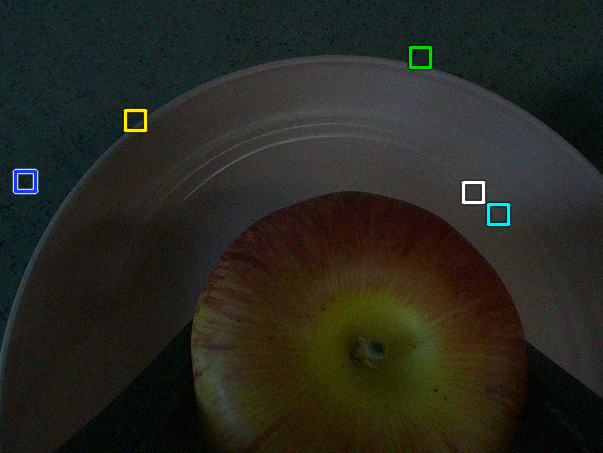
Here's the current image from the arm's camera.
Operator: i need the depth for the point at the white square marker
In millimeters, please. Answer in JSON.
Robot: {"result_mm": 145}
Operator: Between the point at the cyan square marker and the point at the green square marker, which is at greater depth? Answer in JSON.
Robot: {"result": "point at the green square marker"}
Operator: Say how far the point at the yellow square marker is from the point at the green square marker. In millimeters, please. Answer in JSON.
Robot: {"result_mm": 137}
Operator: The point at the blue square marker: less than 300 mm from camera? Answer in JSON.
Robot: {"result": true}
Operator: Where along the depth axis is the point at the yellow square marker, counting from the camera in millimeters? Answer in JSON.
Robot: {"result_mm": 164}
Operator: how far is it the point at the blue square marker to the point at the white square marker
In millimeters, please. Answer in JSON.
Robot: {"result_mm": 180}
